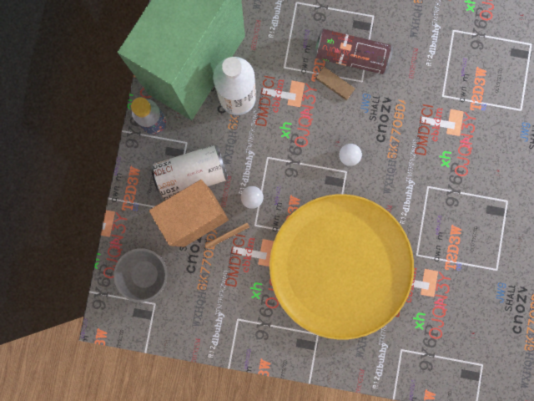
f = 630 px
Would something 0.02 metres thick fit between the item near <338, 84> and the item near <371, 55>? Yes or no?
no

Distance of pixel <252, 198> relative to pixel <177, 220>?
0.18 metres

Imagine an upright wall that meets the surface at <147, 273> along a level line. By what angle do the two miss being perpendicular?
0 deg

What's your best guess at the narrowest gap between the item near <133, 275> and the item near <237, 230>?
0.08 metres

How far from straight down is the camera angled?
5 deg

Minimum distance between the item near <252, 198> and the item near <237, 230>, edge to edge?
0.03 metres

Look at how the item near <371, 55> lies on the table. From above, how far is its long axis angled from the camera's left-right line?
14 deg

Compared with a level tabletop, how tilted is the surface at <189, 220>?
0 deg

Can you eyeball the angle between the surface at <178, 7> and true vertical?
90 deg

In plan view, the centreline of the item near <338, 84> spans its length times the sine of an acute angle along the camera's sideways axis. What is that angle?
54 deg

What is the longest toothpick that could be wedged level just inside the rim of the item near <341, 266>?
0.25 metres

